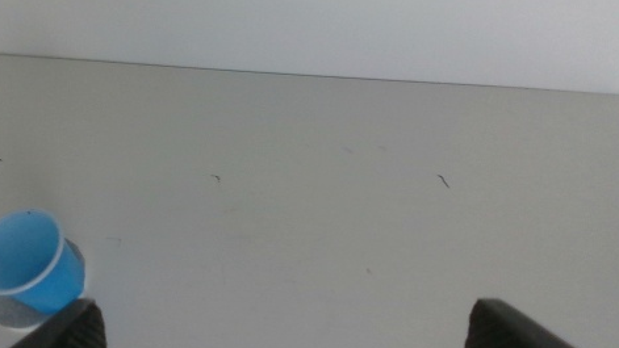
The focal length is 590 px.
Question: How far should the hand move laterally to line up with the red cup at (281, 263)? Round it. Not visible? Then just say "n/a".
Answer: n/a

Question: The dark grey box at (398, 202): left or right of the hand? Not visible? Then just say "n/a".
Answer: n/a

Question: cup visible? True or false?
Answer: true

